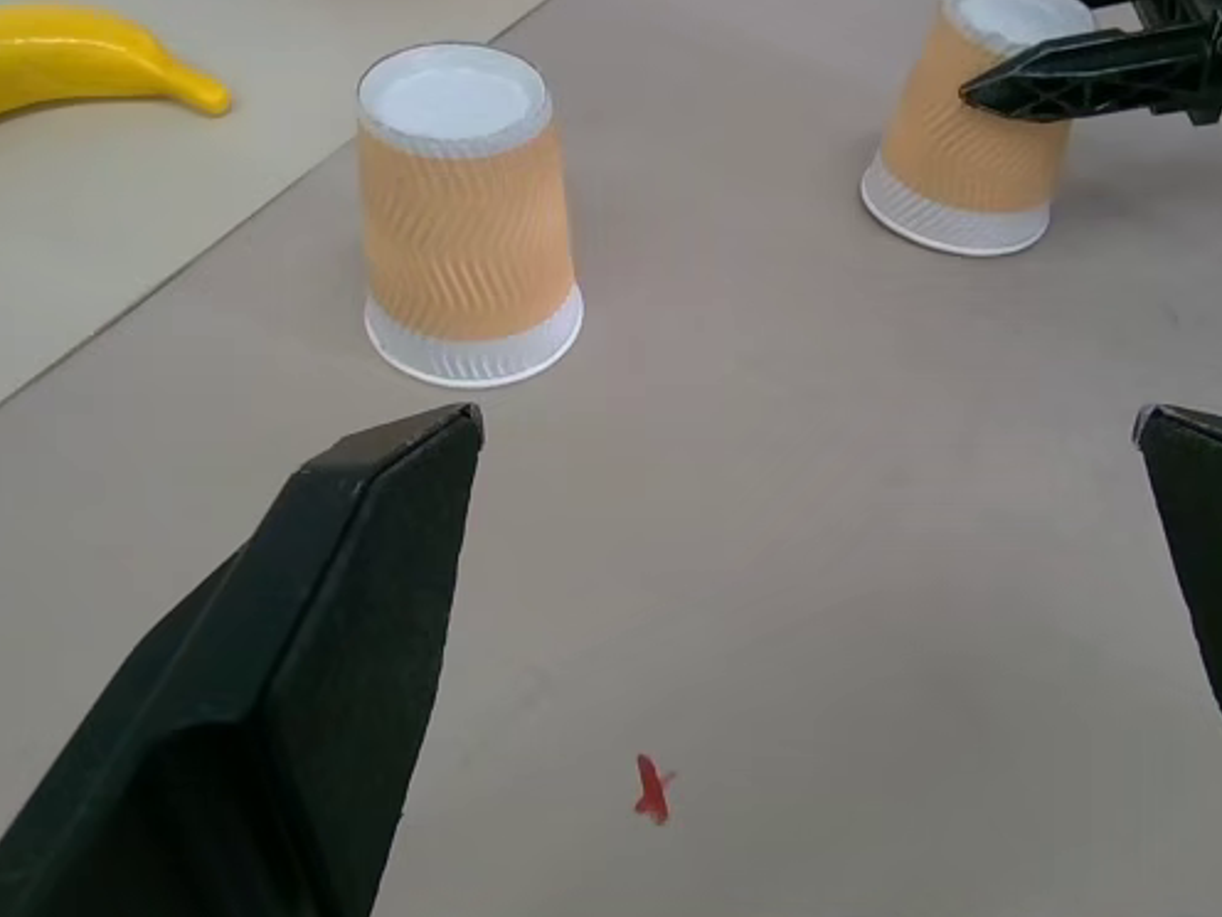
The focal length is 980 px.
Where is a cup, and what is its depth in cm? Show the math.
Pixel: (474, 299)
Edge pixels: (461, 44), (477, 389)
Apparent size = sqrt((477 - 461)**2 + (389 - 44)**2) = 345 px
Real size ~ 10.4 cm
Distance from the camera = focal length * real size / apparent size = 980 * 10.4 / 345 = 29.5 cm
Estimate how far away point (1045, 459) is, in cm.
30.6
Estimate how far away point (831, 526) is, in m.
0.281
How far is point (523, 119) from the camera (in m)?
0.269
